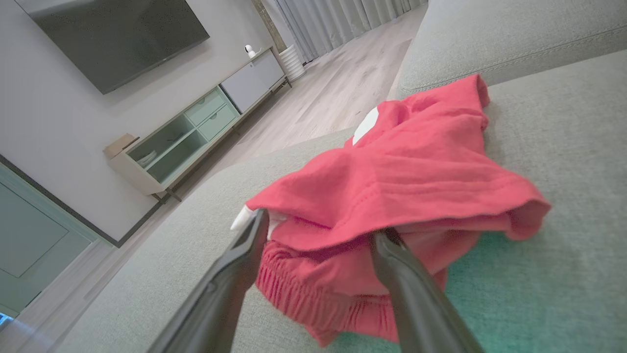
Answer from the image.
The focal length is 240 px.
How far away does point column 301, row 24 sit from the point where this was shot in cm? Round it. Answer in a sentence. Point column 301, row 24 sits about 339 centimeters away.
What's the depth to point column 580, row 295 in cm? Round it. Tell me briefly. Maybe 9 centimeters.
What's the camera depth reading for point column 500, row 116 in cm? Round it. Answer in a sentence. The camera is 19 centimeters from point column 500, row 116.
Which is nearest the camera out of point column 251, row 52 and point column 177, row 83? Answer in a sentence. Point column 177, row 83 is closest.
I want to know how far point column 459, row 199 is from the camera. Use cm. Round it. Answer in a sentence. Its depth is about 10 centimeters.
Quick one: depth of point column 473, row 25 in cm? Round it. Answer in a sentence. The camera is 42 centimeters from point column 473, row 25.
Give the 3D distance separating point column 500, row 116 and point column 177, row 83. Use cm. Round it. Answer in a sentence. They're about 262 centimeters apart.
